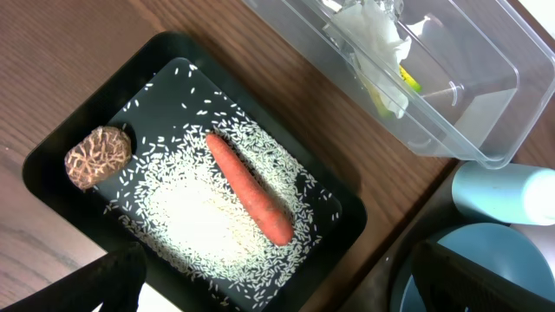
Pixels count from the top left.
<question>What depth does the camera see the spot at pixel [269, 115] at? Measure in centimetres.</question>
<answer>Depth: 28.8 centimetres.</answer>
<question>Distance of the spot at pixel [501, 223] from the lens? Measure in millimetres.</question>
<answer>It's about 342 millimetres away.</answer>
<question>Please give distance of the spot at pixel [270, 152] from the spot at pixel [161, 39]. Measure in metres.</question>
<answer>~0.150 metres</answer>
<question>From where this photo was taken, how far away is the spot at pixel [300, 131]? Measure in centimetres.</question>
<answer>Roughly 31.6 centimetres.</answer>
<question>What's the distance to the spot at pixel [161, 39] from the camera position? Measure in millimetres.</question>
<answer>That's 256 millimetres.</answer>
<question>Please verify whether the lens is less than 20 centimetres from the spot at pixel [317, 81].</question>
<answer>Nope.</answer>
